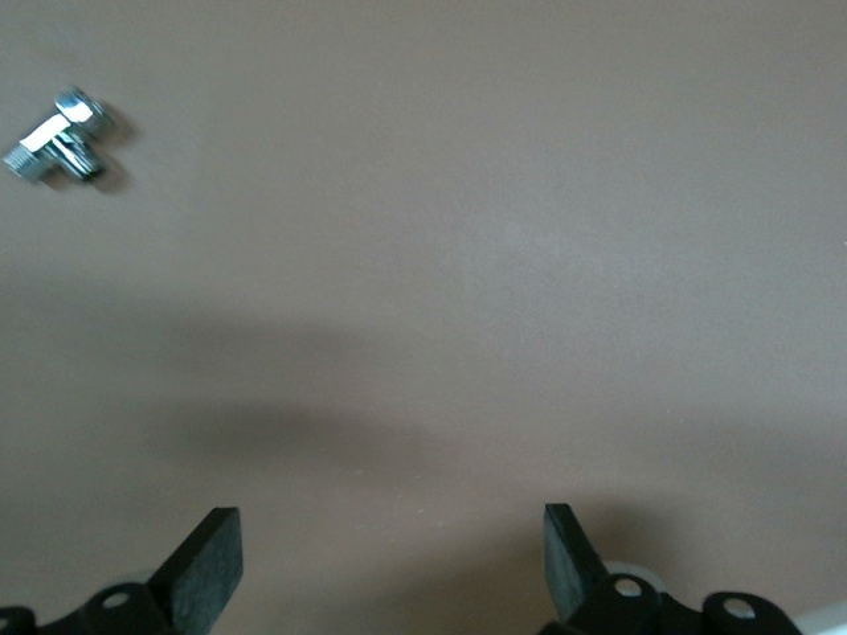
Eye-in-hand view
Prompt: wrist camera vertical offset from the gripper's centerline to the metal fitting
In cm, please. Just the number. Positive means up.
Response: +15.2

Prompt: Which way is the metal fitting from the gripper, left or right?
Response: left

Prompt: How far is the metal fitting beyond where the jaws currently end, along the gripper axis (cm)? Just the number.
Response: 13.1

